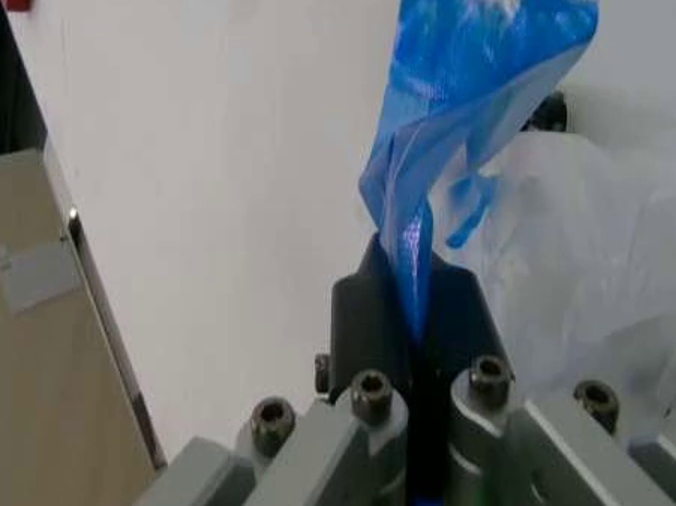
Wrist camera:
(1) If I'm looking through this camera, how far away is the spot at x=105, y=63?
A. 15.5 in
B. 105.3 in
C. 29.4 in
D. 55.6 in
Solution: C. 29.4 in
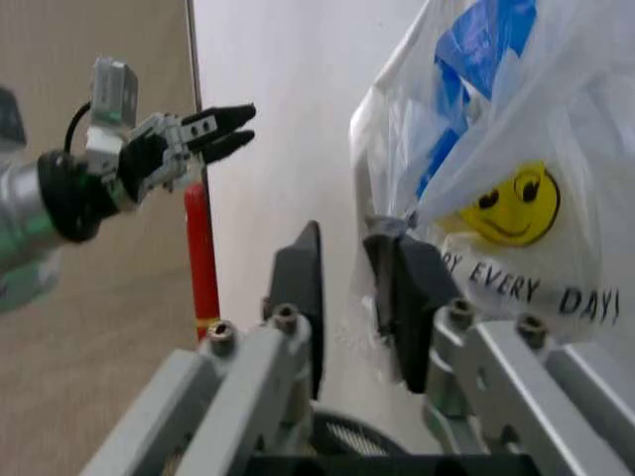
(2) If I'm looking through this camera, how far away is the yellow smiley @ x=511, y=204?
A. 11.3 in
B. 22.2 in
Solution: A. 11.3 in
